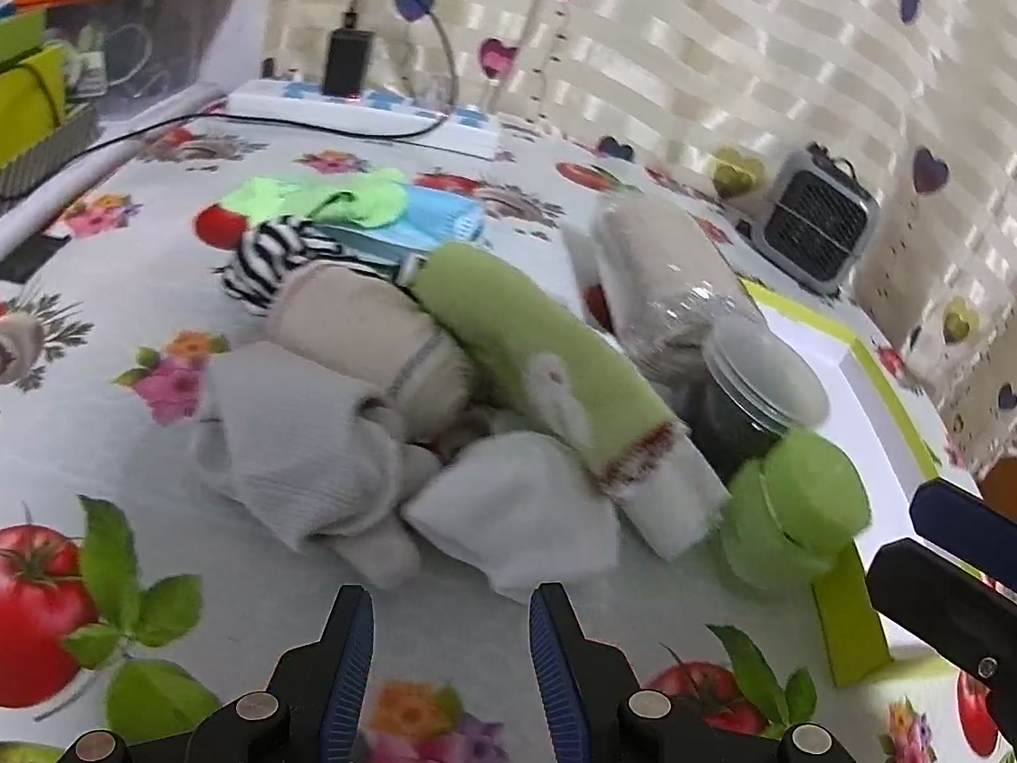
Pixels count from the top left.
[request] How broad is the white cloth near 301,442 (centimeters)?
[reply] 5.1
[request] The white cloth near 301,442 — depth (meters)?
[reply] 0.149
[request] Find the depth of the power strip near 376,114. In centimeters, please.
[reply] 41.9
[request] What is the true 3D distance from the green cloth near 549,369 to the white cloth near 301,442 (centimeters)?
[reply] 7.9
